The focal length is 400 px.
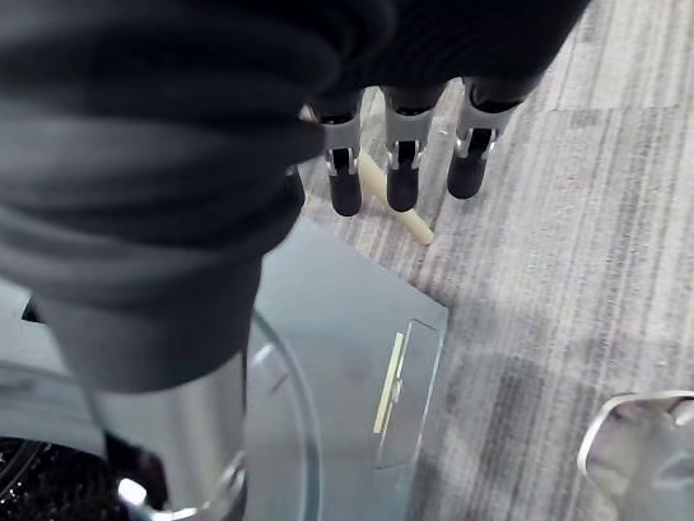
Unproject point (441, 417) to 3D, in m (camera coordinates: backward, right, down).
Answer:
(-0.486, 0.113, 0.188)

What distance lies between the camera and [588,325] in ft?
1.484

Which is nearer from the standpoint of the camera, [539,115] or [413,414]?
[413,414]

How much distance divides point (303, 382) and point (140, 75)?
0.236 m

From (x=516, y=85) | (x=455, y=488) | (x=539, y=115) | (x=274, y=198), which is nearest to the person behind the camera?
(x=274, y=198)

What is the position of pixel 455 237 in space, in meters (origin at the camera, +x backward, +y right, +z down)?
(-0.558, 0.149, -0.031)

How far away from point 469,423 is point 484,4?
480 mm

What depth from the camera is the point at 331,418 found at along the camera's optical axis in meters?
0.291

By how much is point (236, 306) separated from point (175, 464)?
0.035 metres

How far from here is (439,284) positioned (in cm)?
54.3

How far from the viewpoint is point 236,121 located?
0.051 meters

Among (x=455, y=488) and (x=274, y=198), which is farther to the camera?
(x=455, y=488)

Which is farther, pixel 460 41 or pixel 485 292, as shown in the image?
pixel 485 292

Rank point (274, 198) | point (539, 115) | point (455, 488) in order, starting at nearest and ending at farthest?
point (274, 198) → point (455, 488) → point (539, 115)

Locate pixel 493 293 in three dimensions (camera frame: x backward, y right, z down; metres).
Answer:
(-0.508, 0.182, 0.042)

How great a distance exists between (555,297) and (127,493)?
49.0cm

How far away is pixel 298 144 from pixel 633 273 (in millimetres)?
504

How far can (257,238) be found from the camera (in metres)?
0.061

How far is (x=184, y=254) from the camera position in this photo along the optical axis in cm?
5.5

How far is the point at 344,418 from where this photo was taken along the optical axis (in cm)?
30.5

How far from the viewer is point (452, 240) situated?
0.558m

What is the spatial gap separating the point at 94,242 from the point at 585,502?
0.504 meters

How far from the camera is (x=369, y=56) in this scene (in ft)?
0.245
